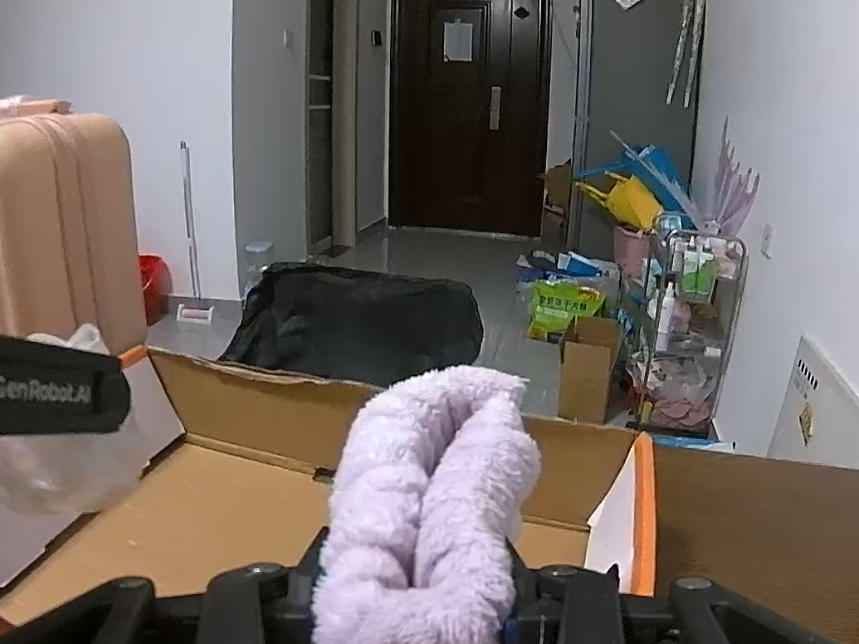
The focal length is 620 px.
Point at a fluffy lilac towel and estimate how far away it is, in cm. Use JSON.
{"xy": [440, 462], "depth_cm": 13.4}
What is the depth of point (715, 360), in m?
1.792
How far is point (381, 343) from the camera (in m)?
1.166
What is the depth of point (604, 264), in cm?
259.5
